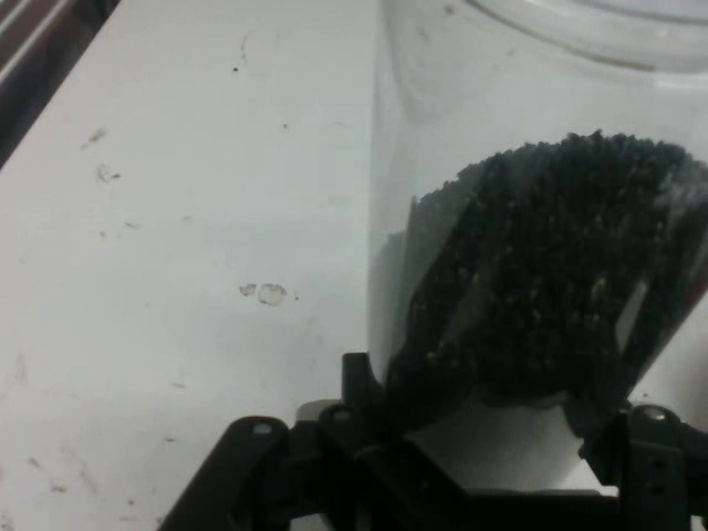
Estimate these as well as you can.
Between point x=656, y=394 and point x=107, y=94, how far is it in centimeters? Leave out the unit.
33
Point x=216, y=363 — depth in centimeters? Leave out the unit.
26
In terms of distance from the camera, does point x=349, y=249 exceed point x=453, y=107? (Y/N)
N
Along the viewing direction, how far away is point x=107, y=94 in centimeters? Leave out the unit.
40
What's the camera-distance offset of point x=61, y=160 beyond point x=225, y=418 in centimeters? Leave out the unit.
11
